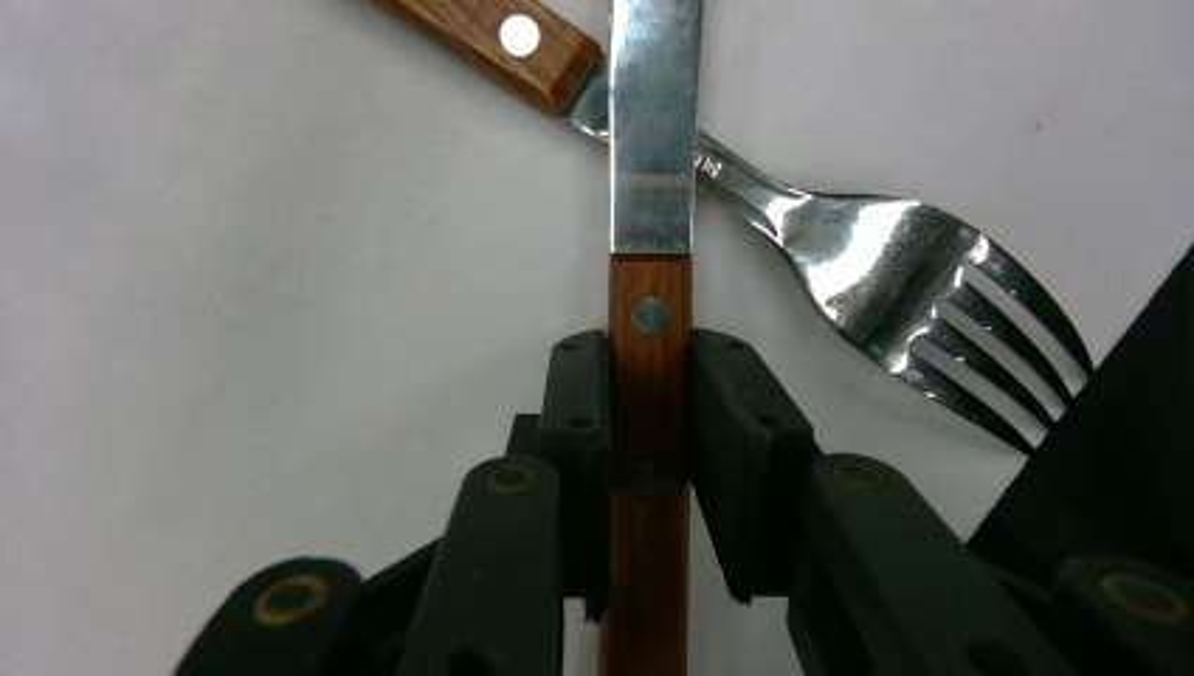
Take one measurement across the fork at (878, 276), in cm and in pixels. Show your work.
True span ≈ 2.3 cm
Endpoints: (839, 332), (930, 206)
Span in the image = √((930 − 839)² + (332 − 206)²) = 155 px
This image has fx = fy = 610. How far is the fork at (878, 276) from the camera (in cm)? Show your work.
Distance from the camera = focal length × true span / span in the image = 610 × 2.3 / 155 = 9.1 cm
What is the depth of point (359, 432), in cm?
11.0
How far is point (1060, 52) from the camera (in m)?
0.101
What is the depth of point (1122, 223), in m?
0.104
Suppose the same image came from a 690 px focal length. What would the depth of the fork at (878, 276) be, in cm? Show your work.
Distance from the camera = focal length × true span / span in the image = 690 × 2.3 / 155 = 10.2 cm
